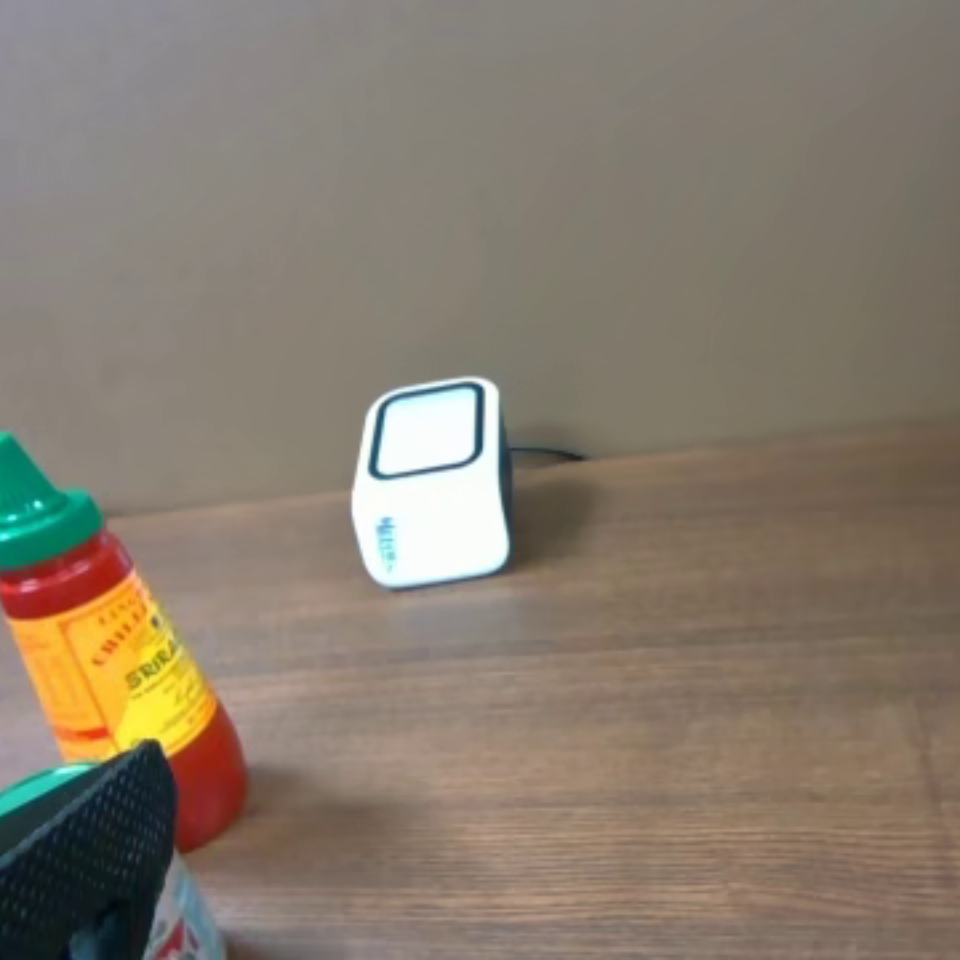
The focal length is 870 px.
Compute the lateral displacement of the green lid located at (46, 518) from the center of the fingertips. Measure in inches.
Left by 7.6 inches

How far forward, along the gripper's axis, is the green lid located at (46, 518) from the tips of the jaws (inches)?
7.7 inches

